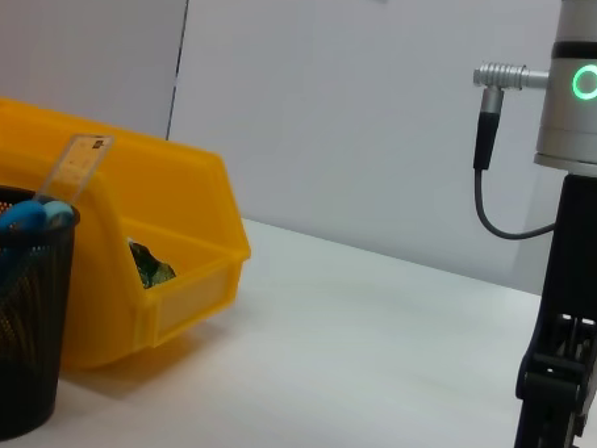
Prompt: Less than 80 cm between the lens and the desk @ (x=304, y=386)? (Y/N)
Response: Y

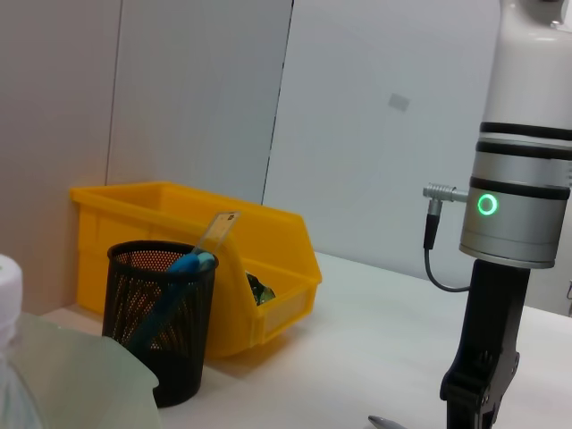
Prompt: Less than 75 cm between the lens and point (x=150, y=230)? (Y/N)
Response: Y

